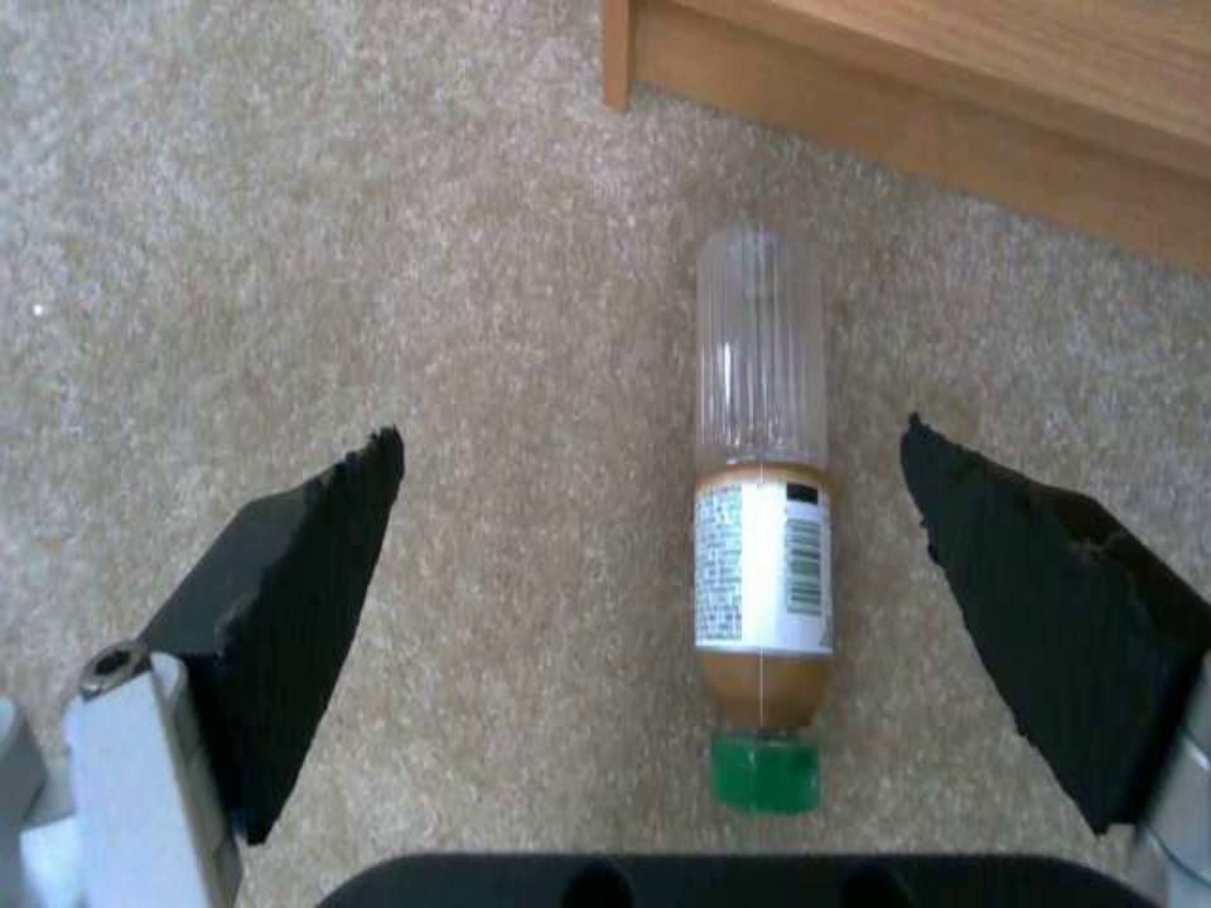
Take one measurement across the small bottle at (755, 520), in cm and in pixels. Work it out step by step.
Real size ~ 4.9 cm
Edges: (695, 520), (829, 520)
Apparent size = 829 - 695 = 134 px
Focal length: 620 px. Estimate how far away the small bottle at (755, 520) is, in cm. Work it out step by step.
Depth = focal length * real size / apparent size = 620 * 4.9 / 134 = 22.7 cm
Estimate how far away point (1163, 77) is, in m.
0.234
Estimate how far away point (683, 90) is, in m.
0.311
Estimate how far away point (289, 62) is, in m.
0.324
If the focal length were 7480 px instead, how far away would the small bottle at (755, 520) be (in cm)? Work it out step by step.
Depth = focal length * real size / apparent size = 7480 * 4.9 / 134 = 273.5 cm
